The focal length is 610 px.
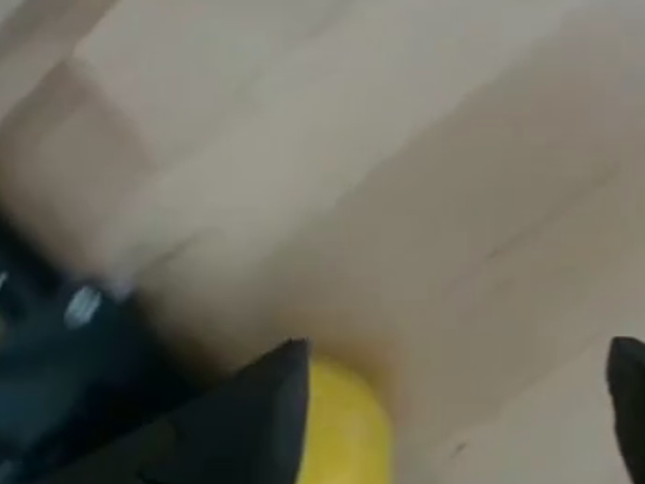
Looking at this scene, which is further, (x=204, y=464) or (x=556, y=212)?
(x=556, y=212)

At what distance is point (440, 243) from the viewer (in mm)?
211

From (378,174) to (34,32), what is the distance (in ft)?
0.404

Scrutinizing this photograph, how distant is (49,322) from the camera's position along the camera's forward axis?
21.6 centimetres

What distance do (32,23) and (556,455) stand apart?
9.58 inches

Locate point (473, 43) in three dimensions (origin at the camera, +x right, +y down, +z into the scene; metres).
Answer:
(0.049, -0.064, 0.193)

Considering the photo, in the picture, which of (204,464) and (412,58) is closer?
(204,464)

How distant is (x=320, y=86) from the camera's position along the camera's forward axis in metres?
0.203

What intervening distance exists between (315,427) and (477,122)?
11.5cm

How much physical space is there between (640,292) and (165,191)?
0.567 feet

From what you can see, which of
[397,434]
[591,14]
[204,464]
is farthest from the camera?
[397,434]

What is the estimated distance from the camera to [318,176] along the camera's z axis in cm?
21.1

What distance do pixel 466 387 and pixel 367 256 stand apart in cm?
6.4

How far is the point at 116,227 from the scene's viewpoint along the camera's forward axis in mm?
226

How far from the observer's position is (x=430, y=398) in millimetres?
227

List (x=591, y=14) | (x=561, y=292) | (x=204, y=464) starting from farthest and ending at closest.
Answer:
1. (x=561, y=292)
2. (x=591, y=14)
3. (x=204, y=464)

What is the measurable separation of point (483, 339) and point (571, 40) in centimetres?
10.7

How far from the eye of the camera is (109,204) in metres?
0.225

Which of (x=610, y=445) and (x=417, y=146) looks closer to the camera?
(x=610, y=445)

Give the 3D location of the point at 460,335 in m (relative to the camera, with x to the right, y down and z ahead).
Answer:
(0.052, 0.035, 0.219)

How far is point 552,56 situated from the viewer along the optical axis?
19.0 centimetres

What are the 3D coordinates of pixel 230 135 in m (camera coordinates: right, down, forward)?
(-0.030, -0.036, 0.212)

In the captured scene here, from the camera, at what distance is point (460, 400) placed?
0.226 m
